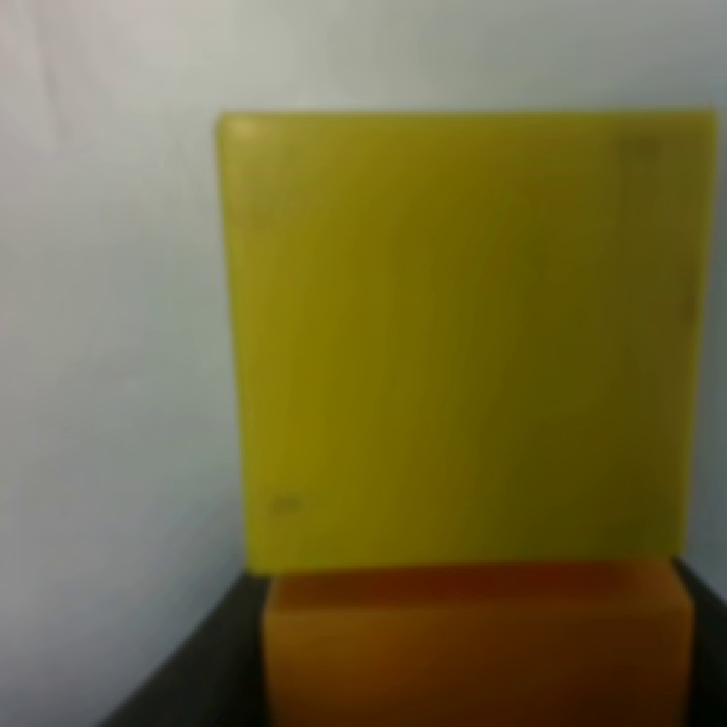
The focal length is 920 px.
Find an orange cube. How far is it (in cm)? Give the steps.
Pixel: (564, 644)
Edge pixels: (264, 643), (689, 643)
Span in the image = 689 - 264 = 425 px
Actual span ≈ 4.3 cm
Depth = focal length * actual span / span in the image = 920 * 4.3 / 425 = 9.3 cm
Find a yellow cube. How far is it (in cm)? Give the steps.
Pixel: (467, 291)
Edge pixels: (236, 343), (696, 341)
Span in the image = sqrt((696 - 236)^2 + (343 - 341)^2) = 460 px
Actual span ≈ 4.1 cm
Depth = focal length * actual span / span in the image = 920 * 4.1 / 460 = 8.2 cm
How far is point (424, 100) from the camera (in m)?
0.108
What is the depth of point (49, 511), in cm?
11.8
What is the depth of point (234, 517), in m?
0.120
